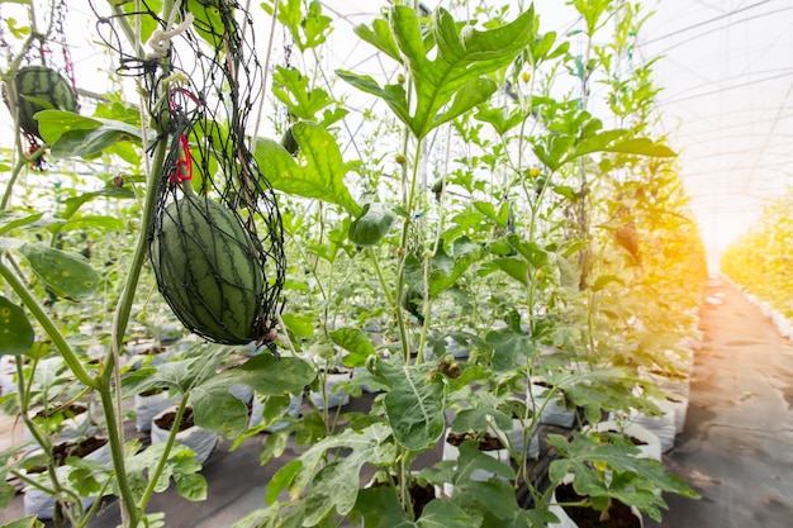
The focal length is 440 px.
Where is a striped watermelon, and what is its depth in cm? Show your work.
Position in the image: (208, 270)
Opposite edges: (179, 199), (238, 343)
Apparent span = √((238 - 179)² + (343 - 199)²) = 156 px
Physical span ≈ 20.1 cm
Distance from the camera = focal length × physical span / apparent span = 440 × 20.1 / 156 = 56.7 cm
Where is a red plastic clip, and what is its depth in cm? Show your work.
Position in the image: (183, 143)
Opposite edges: (180, 88), (183, 181)
Apparent span = √((183 - 180)² + (181 - 88)²) = 93 px
Physical span ≈ 12.5 cm
Distance from the camera = focal length × physical span / apparent span = 440 × 12.5 / 93 = 59.1 cm
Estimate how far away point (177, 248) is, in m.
0.559
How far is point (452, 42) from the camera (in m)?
0.645
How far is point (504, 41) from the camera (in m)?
0.620
